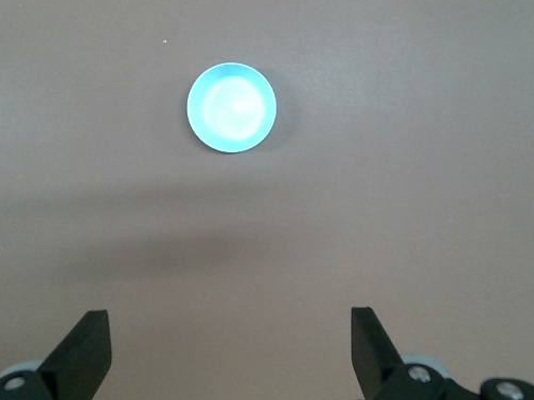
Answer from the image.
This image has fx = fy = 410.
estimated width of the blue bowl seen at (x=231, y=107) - 12.3 centimeters
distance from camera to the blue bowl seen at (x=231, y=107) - 58.5 centimeters
